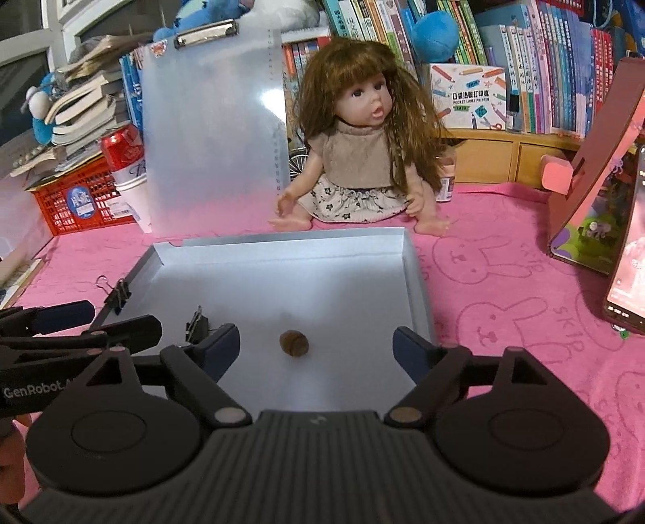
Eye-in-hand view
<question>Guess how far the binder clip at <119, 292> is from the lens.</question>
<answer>0.263 meters</answer>
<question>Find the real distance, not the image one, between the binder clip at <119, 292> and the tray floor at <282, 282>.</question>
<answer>0.176 meters</answer>
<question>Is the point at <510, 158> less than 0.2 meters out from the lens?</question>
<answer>nope</answer>
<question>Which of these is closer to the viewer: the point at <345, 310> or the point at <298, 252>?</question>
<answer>the point at <345, 310></answer>
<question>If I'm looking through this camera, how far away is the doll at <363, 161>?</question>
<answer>0.340 meters</answer>
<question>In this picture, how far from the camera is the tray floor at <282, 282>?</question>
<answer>0.288 meters</answer>
